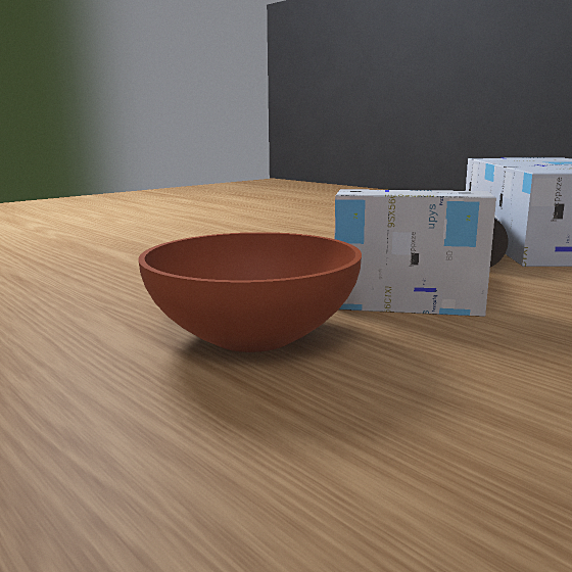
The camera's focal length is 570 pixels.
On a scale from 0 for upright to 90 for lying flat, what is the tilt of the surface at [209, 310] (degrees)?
22
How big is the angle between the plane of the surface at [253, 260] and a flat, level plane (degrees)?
65
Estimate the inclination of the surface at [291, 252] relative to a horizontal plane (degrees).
74
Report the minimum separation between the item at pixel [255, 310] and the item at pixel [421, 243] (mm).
10
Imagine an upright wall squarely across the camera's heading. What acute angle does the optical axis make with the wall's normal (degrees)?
16
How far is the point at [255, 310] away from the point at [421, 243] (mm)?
154
